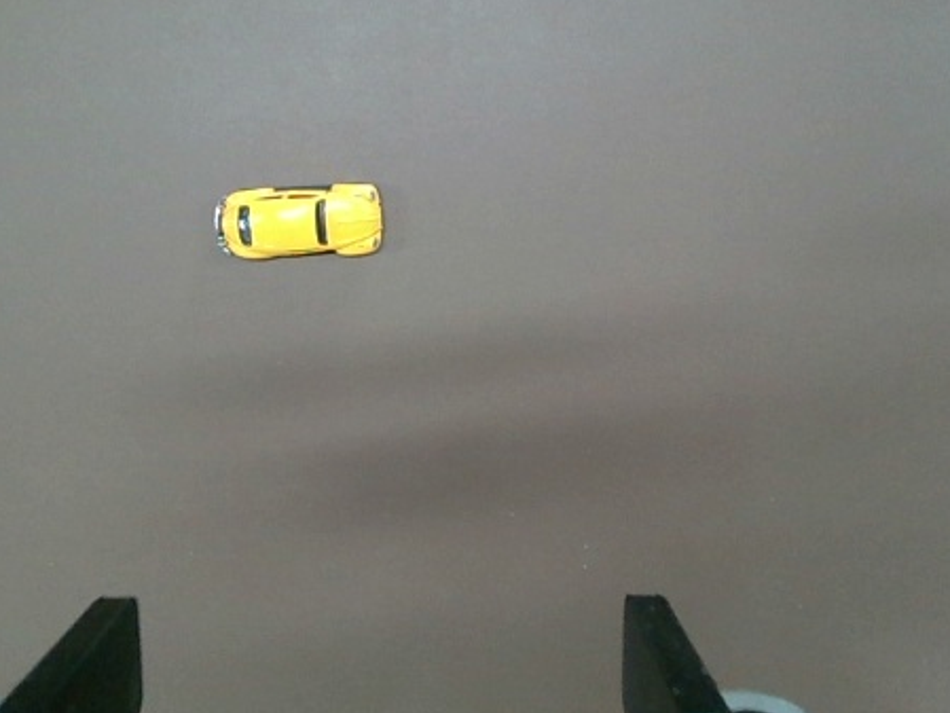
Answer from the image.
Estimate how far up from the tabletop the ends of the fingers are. 41.3 cm.
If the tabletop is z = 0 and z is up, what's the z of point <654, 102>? 0.0 cm.
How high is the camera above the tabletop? 56.5 cm.
